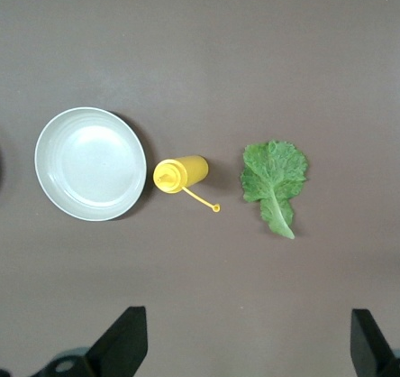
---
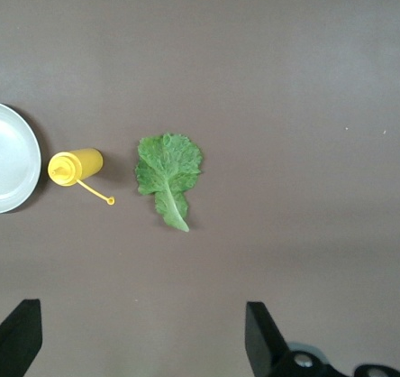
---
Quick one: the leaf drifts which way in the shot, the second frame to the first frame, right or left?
right
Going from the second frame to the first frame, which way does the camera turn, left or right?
left
